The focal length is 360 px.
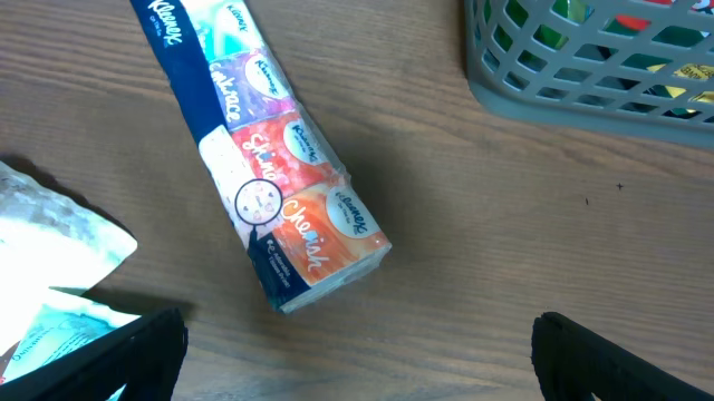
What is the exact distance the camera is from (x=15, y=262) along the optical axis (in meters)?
0.21

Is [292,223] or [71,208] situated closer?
[292,223]

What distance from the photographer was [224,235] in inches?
9.93

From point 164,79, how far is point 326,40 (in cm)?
14.2

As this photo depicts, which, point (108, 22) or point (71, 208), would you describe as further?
point (108, 22)

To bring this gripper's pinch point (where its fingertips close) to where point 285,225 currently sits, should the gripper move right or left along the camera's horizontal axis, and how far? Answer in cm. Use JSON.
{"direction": "left", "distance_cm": 4.0}

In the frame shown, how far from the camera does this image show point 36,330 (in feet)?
0.63

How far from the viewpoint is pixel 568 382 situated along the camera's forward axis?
0.08 metres

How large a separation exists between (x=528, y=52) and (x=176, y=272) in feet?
0.93

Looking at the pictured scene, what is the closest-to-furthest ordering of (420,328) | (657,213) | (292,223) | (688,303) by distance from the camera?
(292,223) → (420,328) → (688,303) → (657,213)

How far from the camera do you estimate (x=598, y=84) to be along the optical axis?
0.26 meters

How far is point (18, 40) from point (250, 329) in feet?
0.98

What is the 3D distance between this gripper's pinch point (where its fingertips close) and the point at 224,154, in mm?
153

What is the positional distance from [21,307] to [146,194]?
0.308ft

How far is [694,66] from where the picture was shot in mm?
235

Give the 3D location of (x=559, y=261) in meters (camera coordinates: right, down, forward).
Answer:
(0.154, 0.047, 0.277)

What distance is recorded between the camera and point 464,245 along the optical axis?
0.27 metres

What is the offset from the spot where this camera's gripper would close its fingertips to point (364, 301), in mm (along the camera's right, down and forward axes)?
(4, 35, 153)

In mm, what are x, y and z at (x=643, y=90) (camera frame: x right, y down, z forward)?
(201, -78, 254)

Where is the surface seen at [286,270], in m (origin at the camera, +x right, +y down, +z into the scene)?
(-0.039, 0.037, 0.195)

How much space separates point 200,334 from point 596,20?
0.30 metres

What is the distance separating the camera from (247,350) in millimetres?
228

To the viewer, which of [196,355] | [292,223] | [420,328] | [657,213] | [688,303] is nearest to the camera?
[292,223]

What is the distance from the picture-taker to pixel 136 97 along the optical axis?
0.28 m

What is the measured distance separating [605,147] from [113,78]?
0.42 meters

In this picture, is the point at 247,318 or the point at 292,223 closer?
the point at 292,223

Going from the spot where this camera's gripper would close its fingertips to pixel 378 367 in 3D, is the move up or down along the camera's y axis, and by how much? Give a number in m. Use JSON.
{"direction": "down", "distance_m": 0.074}
